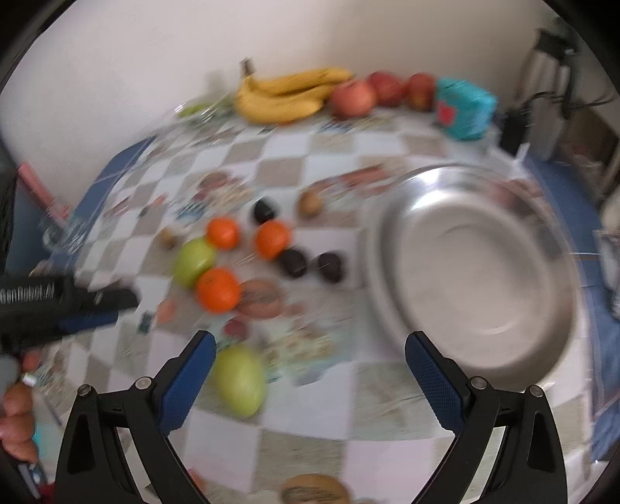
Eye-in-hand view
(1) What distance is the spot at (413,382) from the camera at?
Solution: approximately 14.9 cm
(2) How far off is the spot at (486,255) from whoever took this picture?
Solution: approximately 18.6 cm
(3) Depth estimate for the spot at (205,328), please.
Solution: approximately 19.6 cm
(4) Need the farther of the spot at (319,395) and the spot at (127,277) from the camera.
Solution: the spot at (127,277)
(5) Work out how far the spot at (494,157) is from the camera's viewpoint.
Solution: approximately 22.5 cm
